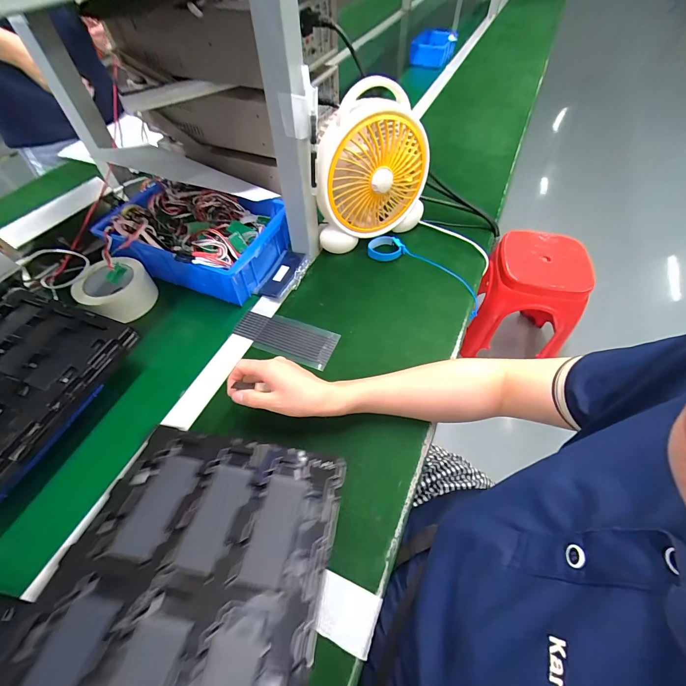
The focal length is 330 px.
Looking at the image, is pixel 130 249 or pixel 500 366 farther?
pixel 130 249

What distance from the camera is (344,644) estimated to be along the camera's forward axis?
31.9 cm

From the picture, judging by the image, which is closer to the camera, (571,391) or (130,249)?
(571,391)

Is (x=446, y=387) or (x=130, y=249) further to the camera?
(x=130, y=249)

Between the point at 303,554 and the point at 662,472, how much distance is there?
26.4 centimetres

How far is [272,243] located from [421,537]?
0.509m

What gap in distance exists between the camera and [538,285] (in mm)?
1079

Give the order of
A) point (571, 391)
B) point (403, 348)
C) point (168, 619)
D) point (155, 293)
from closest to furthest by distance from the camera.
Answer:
point (168, 619) → point (571, 391) → point (403, 348) → point (155, 293)

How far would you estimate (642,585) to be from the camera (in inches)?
6.05

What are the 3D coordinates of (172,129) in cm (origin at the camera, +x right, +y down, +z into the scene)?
(-32.6, -40.8, 63.9)

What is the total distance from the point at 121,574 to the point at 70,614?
0.036 m

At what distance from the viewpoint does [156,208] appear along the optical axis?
0.597 metres

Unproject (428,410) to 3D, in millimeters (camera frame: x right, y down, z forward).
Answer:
(110, 86, 427)

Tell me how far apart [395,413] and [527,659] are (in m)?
0.266

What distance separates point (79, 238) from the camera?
57.3 centimetres

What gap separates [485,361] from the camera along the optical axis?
43.4 centimetres

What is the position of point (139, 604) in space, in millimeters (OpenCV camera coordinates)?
(-157, 202, 257)

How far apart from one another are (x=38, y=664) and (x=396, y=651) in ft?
0.985

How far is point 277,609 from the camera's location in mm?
264

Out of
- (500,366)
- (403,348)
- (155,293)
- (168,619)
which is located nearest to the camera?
(168,619)

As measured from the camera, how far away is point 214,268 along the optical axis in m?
0.508

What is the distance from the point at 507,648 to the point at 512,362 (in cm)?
30.2

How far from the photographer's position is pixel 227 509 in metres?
0.320
